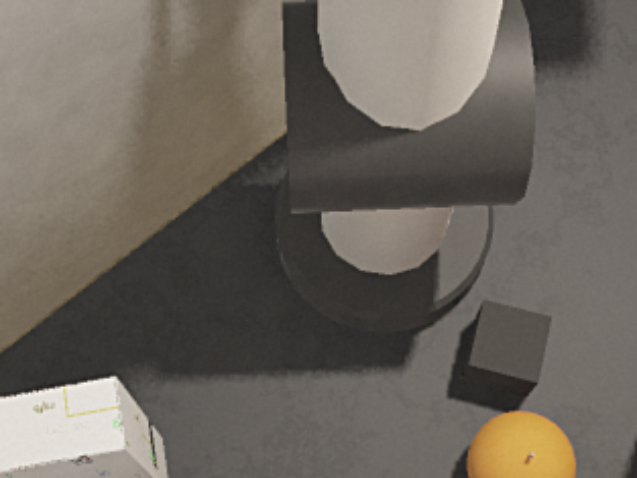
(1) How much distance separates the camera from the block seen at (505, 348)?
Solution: From the viewpoint of this photo, the block seen at (505, 348) is 68.2 cm away.
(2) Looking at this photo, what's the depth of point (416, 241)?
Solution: Judging by eye, point (416, 241) is 66.0 cm from the camera.
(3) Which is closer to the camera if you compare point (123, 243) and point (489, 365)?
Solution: The nearer to the camera, of point (123, 243) and point (489, 365), is point (489, 365).
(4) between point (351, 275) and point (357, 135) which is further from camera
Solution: As for point (351, 275) and point (357, 135), the farther away is point (351, 275).
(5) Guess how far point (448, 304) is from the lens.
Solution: The distance between the lens and point (448, 304) is 71.0 cm.
